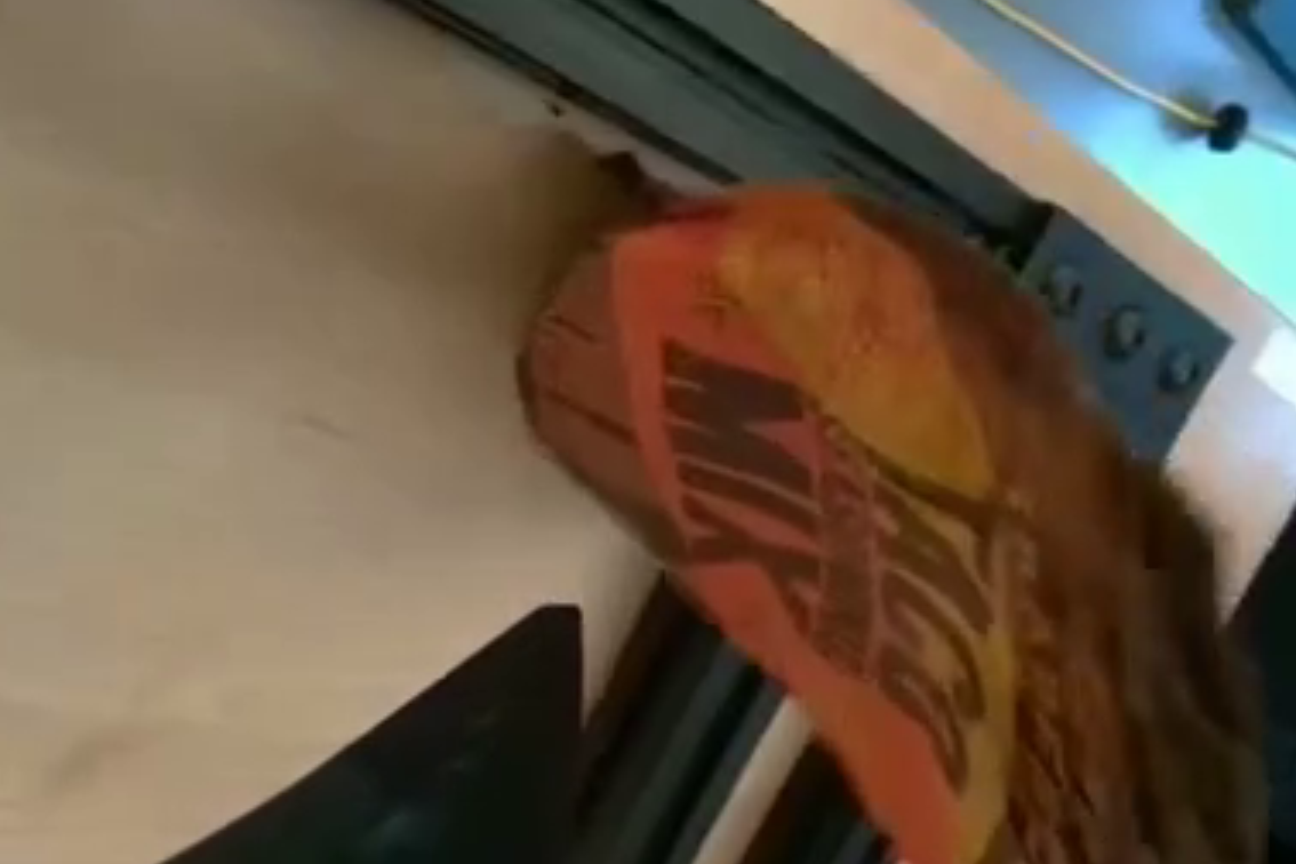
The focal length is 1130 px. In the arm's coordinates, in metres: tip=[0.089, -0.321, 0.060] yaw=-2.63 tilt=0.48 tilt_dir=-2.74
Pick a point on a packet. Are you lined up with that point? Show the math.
Packet: at (941, 612)
Going straight down, the gripper lands at: (555, 463)
Error right in the image ~ 0.009 m
Error up in the image ~ 0.010 m (as if seen from straight overhead; perspective puts the point's pixel below the landing spot)
Image right, in the arm's axes = (cos(yaw), sin(yaw)) = (cos(-2.63), sin(-2.63)) = (-0.872, -0.490)
Image up, in the arm's axes = (-sin(yaw), cos(yaw)) = (0.490, -0.872)
Move = error right * image right + error up * image up = 0.009 * (-0.872, -0.490) + 0.010 * (0.490, -0.872) = (-0.003, -0.013) m
Goal = tip + move = (0.089, -0.321) + (-0.003, -0.013) = (0.086, -0.334) m
Length of the move = sqrt((-0.003)**2 + (-0.013)**2) = 0.013 m
Lined up (within 0.02 m)? 0.013 < 0.02, so yes
